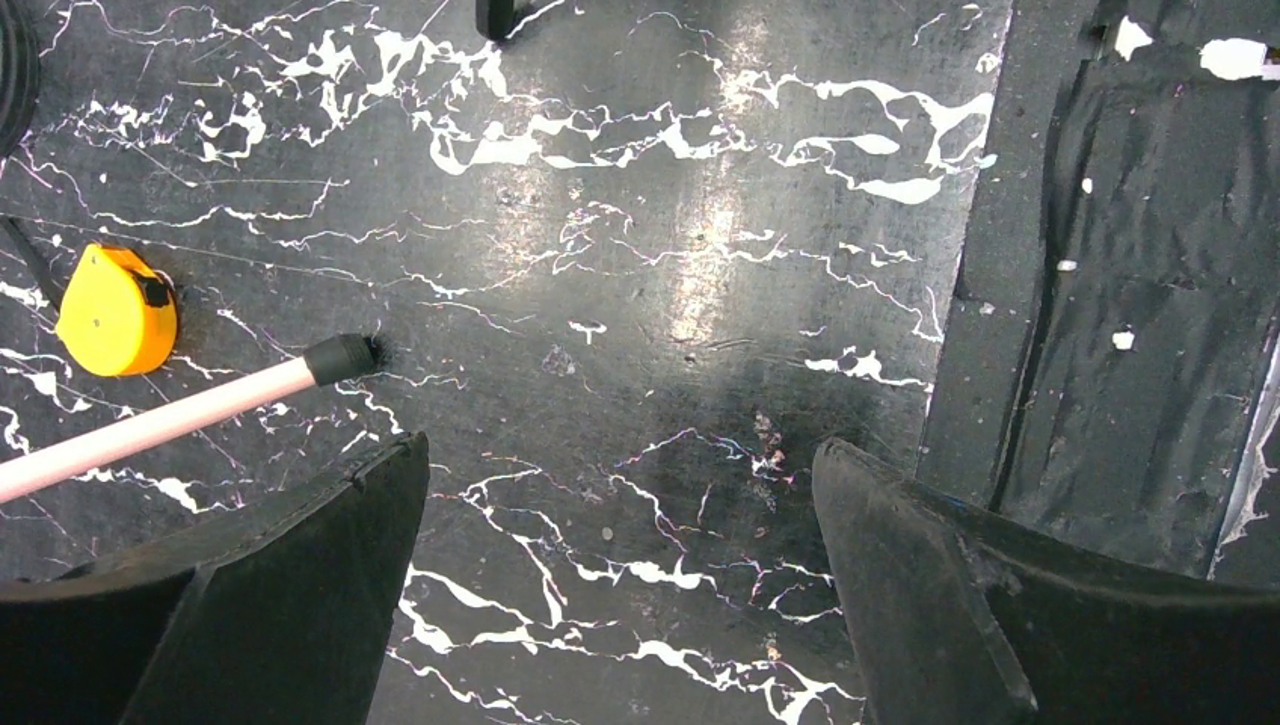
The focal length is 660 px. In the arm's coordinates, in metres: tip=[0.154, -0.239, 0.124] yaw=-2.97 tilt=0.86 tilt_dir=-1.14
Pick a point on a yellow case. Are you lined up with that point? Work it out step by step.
Yellow case: at (118, 323)
Spot straight below the gripper: (703, 399)
Offset right in the picture ≈ -0.286 m
Offset up in the picture ≈ 0.029 m
Picture right, in the arm's axes = (cos(yaw), sin(yaw)) = (cos(-2.97), sin(-2.97)) = (-0.985, -0.171)
Picture up, in the arm's axes = (-sin(yaw), cos(yaw)) = (0.171, -0.985)
Move = offset right · picture right + offset up · picture up = -0.286 · (-0.985, -0.171) + 0.029 · (0.171, -0.985) = (0.287, 0.020) m
Goal = tip + move = (0.154, -0.239) + (0.287, 0.020) = (0.441, -0.219) m
Distance to move = √(0.287² + 0.020²) = 0.288 m
Lined up (within 0.02 m)? 0.288 ≥ 0.02, so no
